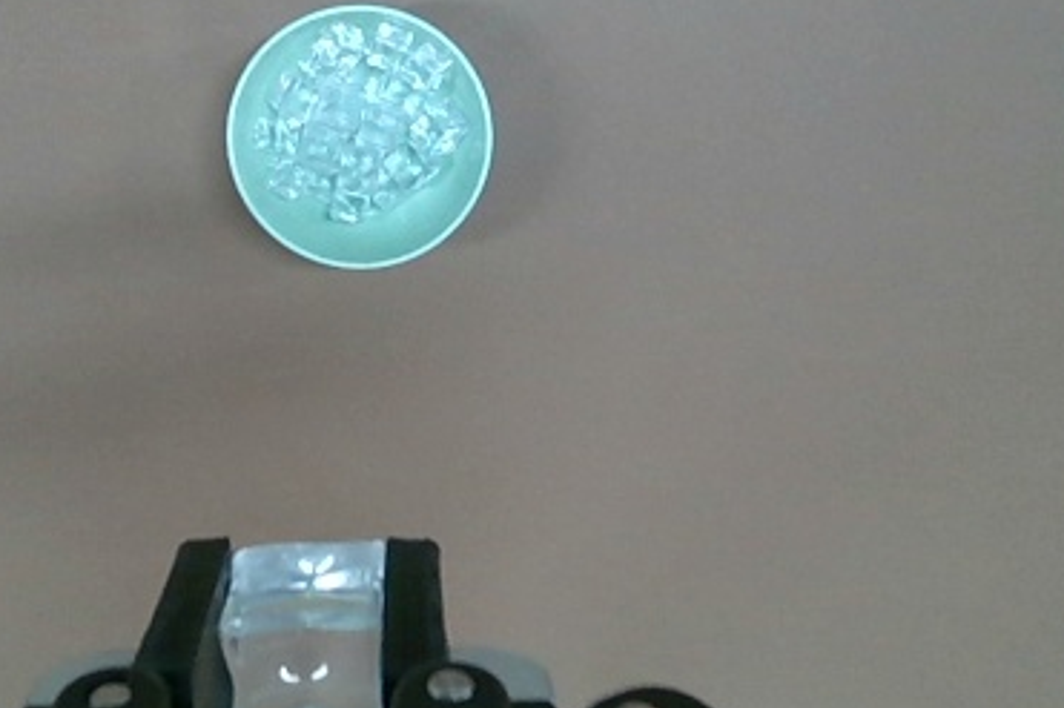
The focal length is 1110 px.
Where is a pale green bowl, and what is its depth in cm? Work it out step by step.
Position in the image: (420, 222)
Edges: (228, 137), (491, 137)
Span in pixels = 491 - 228 = 263 px
Real span ≈ 13.7 cm
Distance from the camera = focal length · real span / span in pixels = 1110 · 13.7 / 263 = 57.8 cm
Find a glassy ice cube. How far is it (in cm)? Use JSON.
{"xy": [305, 606], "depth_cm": 14.2}
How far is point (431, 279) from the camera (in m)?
0.629
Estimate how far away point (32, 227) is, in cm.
63.1
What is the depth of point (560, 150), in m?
0.614
